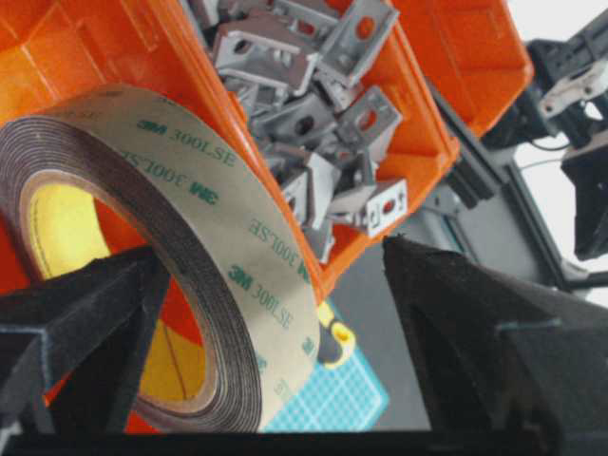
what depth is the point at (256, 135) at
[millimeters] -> 263 millimetres, roughly.
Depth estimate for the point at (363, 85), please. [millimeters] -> I'd say 279 millimetres.
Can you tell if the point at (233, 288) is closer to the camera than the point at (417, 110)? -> yes
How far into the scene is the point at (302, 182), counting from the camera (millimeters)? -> Approximately 245 millimetres.
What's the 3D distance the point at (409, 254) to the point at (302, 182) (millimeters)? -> Looks like 108 millimetres.
